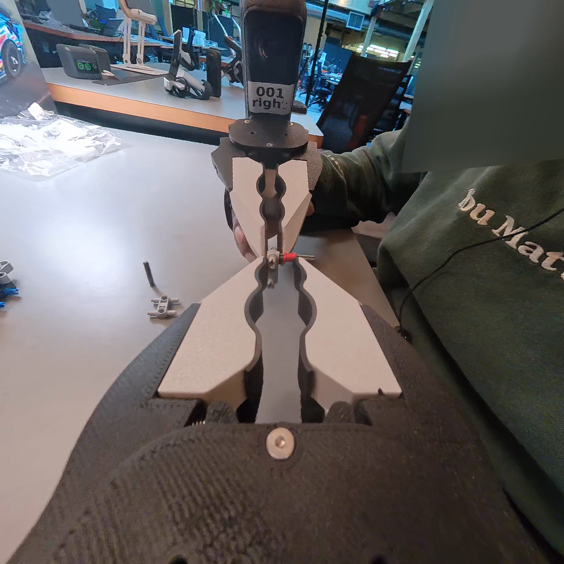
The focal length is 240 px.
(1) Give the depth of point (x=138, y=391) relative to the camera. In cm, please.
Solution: It's roughly 6.4 centimetres from the lens.
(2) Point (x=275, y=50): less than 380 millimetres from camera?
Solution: yes
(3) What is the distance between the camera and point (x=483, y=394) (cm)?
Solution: Roughly 16.9 centimetres from the viewpoint.
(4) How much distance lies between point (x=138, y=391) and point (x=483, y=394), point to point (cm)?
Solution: Around 21.7 centimetres.
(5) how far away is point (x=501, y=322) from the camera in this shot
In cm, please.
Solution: Around 16.6 centimetres.
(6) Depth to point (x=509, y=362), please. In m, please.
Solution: I'd say 0.159 metres.
